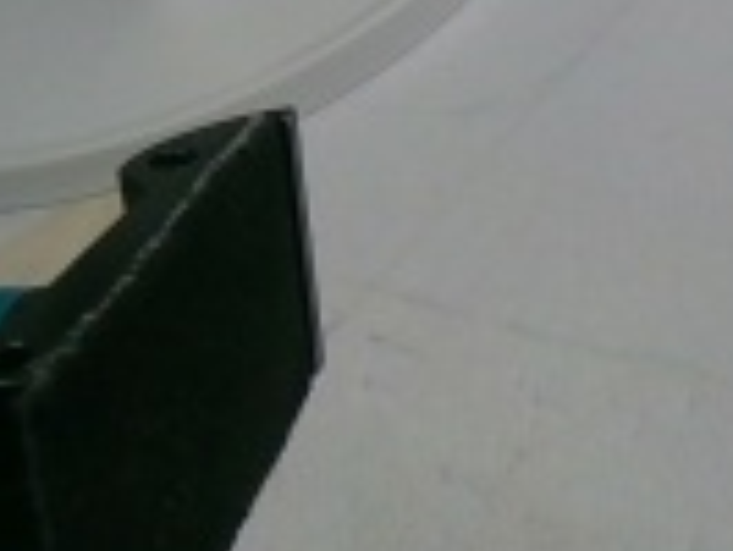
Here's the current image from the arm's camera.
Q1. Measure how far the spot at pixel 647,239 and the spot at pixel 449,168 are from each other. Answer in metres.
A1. 0.057 metres

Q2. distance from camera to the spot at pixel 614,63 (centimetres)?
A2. 27.6 centimetres

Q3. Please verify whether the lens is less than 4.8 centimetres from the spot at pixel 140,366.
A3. no

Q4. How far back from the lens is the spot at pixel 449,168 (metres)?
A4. 0.269 metres

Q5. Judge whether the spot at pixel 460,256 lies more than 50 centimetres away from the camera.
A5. no

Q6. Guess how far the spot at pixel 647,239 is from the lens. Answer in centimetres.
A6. 22.8 centimetres

